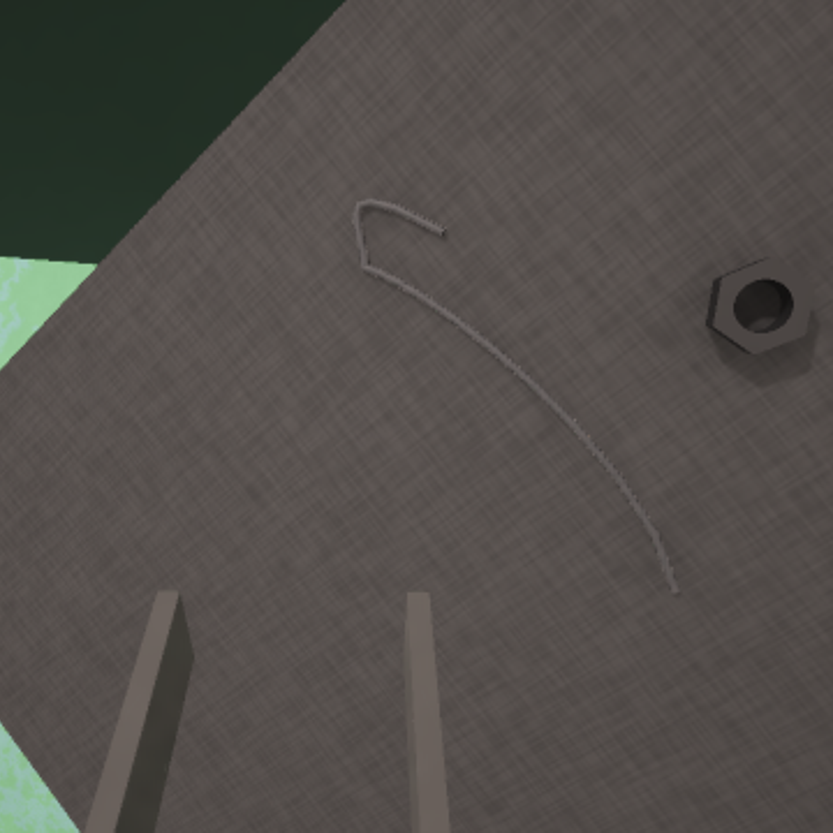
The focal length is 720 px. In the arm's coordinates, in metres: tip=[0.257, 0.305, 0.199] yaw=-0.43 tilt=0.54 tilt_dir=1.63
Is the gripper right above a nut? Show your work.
Nut: at (785, 320)
Where the gripper would land: (498, 388)
Error right in the picture ~ 0.130 m
Error up in the picture ~ 0.038 m
Picture right, in the arm's axes = (cos(yaw), sin(yaw)) = (cos(-0.43), sin(-0.43)) = (0.909, -0.417)
Picture up, in the arm's axes = (-sin(yaw), cos(yaw)) = (0.417, 0.909)
Move = error right * picture right + error up * picture up = 0.130 * (0.909, -0.417) + 0.038 * (0.417, 0.909) = (0.134, -0.020) m
New position = tip + move = (0.257, 0.305) + (0.134, -0.020) = (0.391, 0.285) m
Length of the move = sqrt(0.134**2 + (-0.020)**2) = 0.135 m
Lined up (within 0.02 m)? 0.135 >= 0.02, so no
